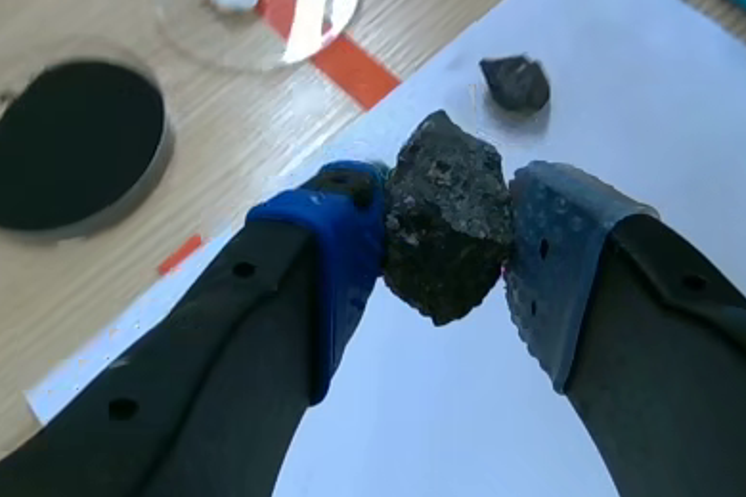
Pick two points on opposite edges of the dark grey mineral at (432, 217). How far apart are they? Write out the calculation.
Physical size ≈ 2.2 cm
Edge pixels: (386, 216), (510, 219)
Size in the image = √((510 - 386)² + (219 - 216)²) = 124 px
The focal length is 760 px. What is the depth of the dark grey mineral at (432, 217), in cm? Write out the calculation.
Distance from the camera = focal length · physical size / size in the image = 760 · 2.2 / 124 = 13.5 cm
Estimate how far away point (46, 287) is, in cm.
26.7
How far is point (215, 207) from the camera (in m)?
0.279
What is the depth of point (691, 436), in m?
0.090
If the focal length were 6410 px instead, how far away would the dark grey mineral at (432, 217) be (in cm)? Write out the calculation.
Distance from the camera = focal length · physical size / size in the image = 6410 · 2.2 / 124 = 113.7 cm
